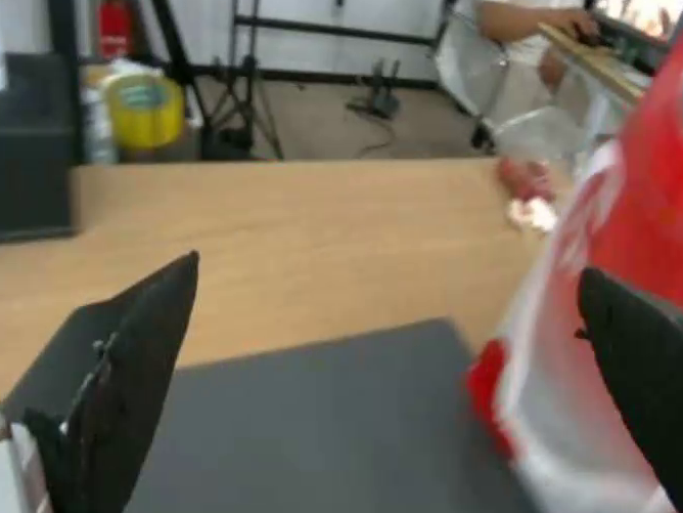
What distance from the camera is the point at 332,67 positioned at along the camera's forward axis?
3.10m

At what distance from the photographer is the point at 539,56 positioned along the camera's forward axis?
1831 millimetres

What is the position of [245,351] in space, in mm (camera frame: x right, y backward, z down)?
(-84, -438, 63)

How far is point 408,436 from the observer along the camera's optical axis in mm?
412

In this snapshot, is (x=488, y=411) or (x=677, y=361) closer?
(x=677, y=361)

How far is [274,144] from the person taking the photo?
207.8cm

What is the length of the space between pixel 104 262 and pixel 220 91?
230.3cm

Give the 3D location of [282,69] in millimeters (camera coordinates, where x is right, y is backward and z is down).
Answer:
(-342, -2979, -832)

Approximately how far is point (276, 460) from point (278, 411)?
0.04 metres

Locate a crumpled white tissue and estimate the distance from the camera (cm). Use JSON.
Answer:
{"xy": [533, 215], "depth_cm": 72.8}

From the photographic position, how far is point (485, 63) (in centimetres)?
194.6

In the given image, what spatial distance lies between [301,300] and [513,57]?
162.4 cm

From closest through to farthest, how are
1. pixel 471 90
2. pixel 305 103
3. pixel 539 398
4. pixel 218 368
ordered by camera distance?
pixel 539 398 < pixel 218 368 < pixel 471 90 < pixel 305 103

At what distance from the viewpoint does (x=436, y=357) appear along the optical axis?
486 mm

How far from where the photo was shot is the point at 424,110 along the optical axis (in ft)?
10.14

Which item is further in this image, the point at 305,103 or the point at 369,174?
the point at 305,103

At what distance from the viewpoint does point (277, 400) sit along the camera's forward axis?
1.337 ft

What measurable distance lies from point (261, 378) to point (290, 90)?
256.5 centimetres
